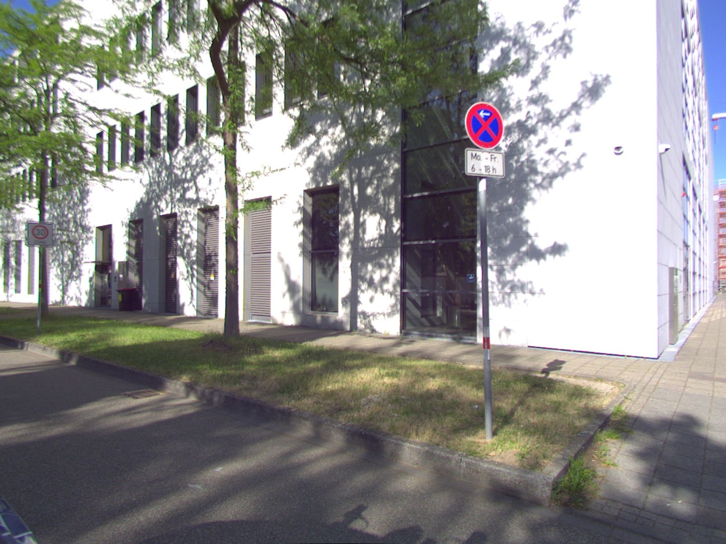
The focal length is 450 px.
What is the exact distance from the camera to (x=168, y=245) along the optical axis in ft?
64.3

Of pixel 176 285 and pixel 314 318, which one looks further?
pixel 176 285

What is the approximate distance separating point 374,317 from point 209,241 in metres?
8.52

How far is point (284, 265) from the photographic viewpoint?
47.7 feet

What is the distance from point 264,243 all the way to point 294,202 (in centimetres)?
216

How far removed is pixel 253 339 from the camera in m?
10.5

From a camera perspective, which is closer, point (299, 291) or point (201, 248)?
point (299, 291)

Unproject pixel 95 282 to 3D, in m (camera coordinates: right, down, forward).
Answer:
(-14.41, 0.56, 23.84)

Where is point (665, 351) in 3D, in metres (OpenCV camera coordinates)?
(5.65, 1.44, 8.70)

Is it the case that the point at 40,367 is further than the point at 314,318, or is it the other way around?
the point at 314,318

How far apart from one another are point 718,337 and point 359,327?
8776 millimetres

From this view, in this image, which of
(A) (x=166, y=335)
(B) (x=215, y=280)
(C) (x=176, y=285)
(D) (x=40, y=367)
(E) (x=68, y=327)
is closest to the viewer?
(D) (x=40, y=367)

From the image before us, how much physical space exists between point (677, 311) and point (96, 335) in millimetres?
13720

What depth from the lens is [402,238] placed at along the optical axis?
11.9 metres

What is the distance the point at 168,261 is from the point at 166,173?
3725 millimetres

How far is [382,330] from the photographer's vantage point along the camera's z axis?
12.1 meters

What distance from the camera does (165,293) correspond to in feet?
64.7

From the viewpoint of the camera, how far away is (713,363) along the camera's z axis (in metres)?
7.57

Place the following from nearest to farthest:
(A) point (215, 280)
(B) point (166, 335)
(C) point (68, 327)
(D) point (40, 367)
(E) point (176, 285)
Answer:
(D) point (40, 367) < (B) point (166, 335) < (C) point (68, 327) < (A) point (215, 280) < (E) point (176, 285)

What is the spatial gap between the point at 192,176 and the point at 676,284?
16.4 meters

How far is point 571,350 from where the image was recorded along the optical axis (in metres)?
9.27

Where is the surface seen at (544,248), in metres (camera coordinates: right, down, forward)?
(3.79, -0.48, 9.62)

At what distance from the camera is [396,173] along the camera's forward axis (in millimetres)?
11933
